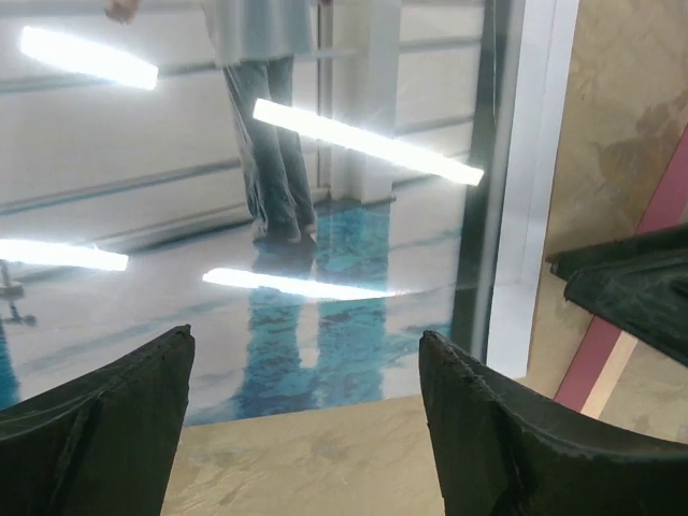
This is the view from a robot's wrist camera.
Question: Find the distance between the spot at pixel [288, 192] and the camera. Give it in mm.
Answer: 200 millimeters

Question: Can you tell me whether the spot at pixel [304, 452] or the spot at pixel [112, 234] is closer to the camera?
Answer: The spot at pixel [112, 234]

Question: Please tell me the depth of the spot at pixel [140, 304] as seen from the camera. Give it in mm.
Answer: 197 millimeters

